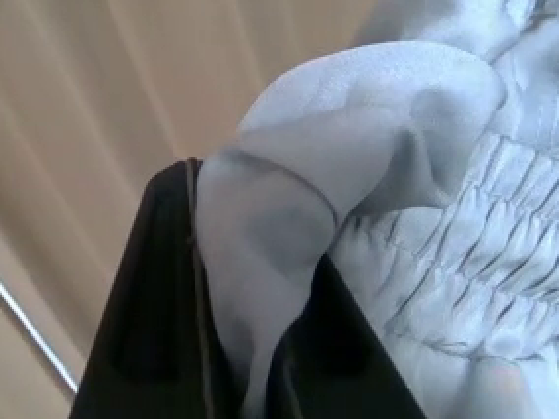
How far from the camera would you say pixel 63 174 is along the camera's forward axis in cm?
74.9

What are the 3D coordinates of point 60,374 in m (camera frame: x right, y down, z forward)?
(-0.307, 0.232, 0.870)

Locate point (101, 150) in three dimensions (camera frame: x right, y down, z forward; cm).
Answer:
(-20.9, -7.0, 73.4)

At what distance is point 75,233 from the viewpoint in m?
0.814

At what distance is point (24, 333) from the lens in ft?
2.627

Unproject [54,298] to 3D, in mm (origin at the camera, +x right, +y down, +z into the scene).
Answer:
(-287, 113, 791)

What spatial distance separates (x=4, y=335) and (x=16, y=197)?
19.4 centimetres

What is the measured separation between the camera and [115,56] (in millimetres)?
711

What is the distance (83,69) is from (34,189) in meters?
0.167

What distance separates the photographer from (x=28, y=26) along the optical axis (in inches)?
24.57

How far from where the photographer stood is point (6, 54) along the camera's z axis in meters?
0.640

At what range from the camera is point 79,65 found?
0.673 metres

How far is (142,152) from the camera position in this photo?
31.00 inches

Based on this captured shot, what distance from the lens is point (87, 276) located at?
85.2cm
